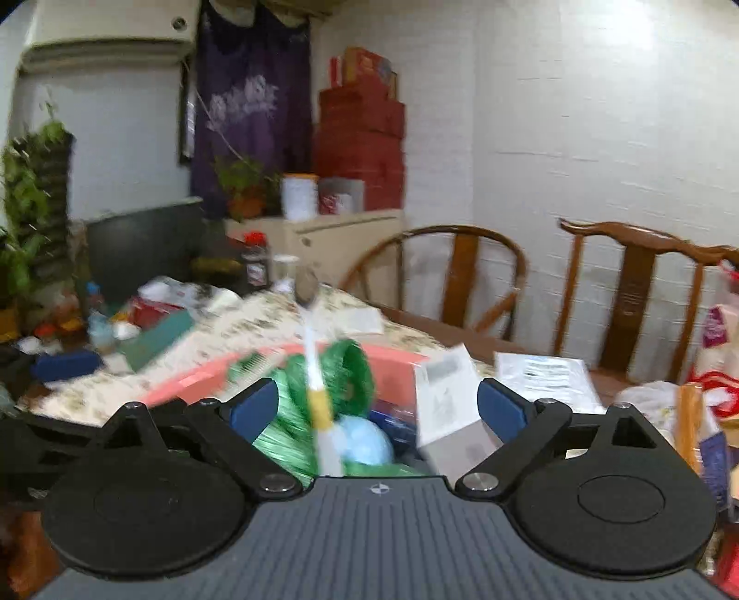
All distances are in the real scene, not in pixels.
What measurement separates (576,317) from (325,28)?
2.079 meters

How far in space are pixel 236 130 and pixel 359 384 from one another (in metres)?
1.649

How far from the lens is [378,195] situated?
4.858 ft

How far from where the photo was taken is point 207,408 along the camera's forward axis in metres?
0.083

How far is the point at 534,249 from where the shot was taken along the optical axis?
51.70 inches

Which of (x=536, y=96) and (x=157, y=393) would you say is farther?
(x=536, y=96)

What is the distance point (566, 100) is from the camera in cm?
103.4

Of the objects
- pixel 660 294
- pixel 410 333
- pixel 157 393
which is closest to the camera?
pixel 157 393

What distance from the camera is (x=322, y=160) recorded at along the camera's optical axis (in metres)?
1.440

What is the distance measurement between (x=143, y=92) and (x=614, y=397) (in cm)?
198.3

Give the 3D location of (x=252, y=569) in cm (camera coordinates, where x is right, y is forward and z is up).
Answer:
(-1.8, 3.4, -3.8)

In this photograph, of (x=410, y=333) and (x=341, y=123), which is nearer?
(x=410, y=333)

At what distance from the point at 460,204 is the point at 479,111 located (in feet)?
1.439

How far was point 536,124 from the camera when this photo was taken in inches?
45.54

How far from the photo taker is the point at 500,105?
1.232m

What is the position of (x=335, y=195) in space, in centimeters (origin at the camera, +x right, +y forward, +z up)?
(-18.6, 131.9, 39.9)

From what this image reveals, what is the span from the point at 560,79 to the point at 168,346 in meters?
1.499

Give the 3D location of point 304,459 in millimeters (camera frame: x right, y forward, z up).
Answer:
(-47, 189, -99)

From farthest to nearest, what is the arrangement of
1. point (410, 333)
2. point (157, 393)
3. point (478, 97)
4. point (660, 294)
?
1. point (478, 97)
2. point (660, 294)
3. point (410, 333)
4. point (157, 393)

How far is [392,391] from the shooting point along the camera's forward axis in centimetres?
36.1

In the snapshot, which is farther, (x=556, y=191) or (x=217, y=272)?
(x=556, y=191)

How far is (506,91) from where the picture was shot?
119.1cm

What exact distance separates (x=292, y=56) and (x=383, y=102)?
685 mm
